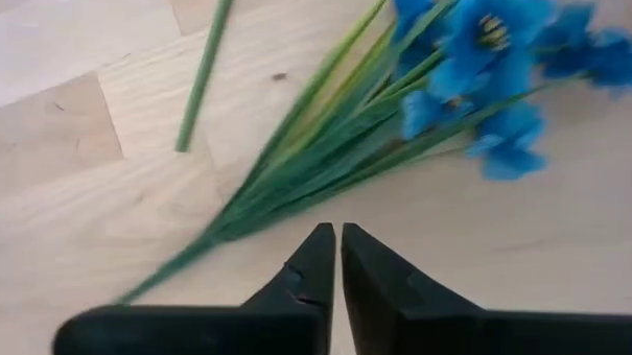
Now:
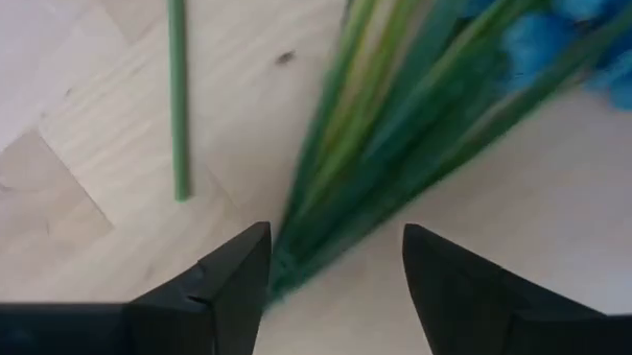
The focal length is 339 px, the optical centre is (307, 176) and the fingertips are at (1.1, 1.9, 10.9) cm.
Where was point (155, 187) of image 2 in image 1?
[163, 137]
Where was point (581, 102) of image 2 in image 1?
[463, 165]
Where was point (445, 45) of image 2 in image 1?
[377, 96]
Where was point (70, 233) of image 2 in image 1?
[91, 152]
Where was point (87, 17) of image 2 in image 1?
[158, 9]
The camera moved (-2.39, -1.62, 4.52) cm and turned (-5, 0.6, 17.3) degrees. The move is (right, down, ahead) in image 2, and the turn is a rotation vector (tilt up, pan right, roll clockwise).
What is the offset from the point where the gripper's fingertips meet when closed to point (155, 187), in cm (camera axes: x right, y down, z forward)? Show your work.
In image 1: (163, 137)
Lens distortion: small
Without the rotation = (163, 137) rotated by (5, -0.6, -17.3) degrees = (148, 153)
Parallax in y = 153 - 187 = -34 px
Pixels from centre = 153 - 176 = -23 px
Depth = (focal length × move down - pixels from centre × move ahead) / parallax = (339 × (-1.62) - (-23) × 4.52) / (-34) = (-549.18 - (-103.96)) / (-34) = -445.22 / (-34) = 13.1 cm
Right of the camera = (x - centre x) × depth / focal length = (155 - 307) × 13.1 / 339 = -5.9 cm
Down from the camera = (y - centre y) × depth / focal length = (187 - 176) × 13.1 / 339 = 0.4 cm
Offset = (right, down, depth) - fingertips = (-5.9, 0.4, 13.1) - (1.1, 1.9, 10.9) = (-7.0, -1.5, 2.2) cm
Would closing now pinch that exact spot? no
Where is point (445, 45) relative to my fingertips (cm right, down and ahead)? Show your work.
In image 1: (377, 96)
Lens distortion: small
Without the rotation = (377, 96) rotated by (5, -0.6, -17.3) degrees = (343, 47)
Parallax in x = 343 - 445 = -102 px
Pixels from centre = 343 - 307 = 36 px
Depth = (focal length × move right - pixels from centre × move ahead) / parallax = (339 × (-2.39) - 36 × 4.52) / (-102) = (-810.21 - 162.72) / (-102) = -972.93 / (-102) = 9.5 cm
Right of the camera = (x - centre x) × depth / focal length = (445 - 307) × 9.5 / 339 = 3.9 cm
Down from the camera = (y - centre y) × depth / focal length = (45 - 176) × 9.5 / 339 = -3.7 cm
Offset = (right, down, depth) - fingertips = (3.9, -3.7, 9.5) - (1.1, 1.9, 10.9) = (2.8, -5.6, -1.4) cm
Would closing now pinch that exact spot? no
